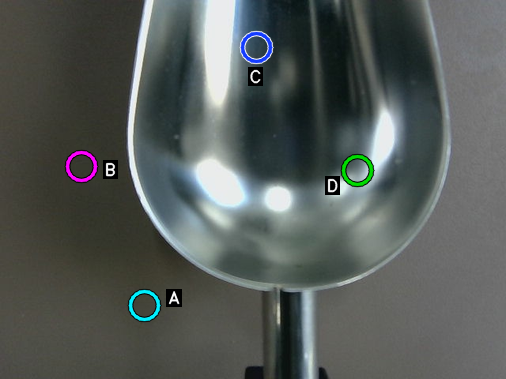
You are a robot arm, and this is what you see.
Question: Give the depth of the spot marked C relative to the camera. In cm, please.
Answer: 13.2 cm.

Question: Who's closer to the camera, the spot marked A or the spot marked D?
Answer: The spot marked D.

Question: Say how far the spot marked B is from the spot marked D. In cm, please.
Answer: 11.3 cm.

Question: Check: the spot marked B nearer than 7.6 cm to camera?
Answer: No.

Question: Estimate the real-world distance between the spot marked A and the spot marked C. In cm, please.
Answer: 12.2 cm.

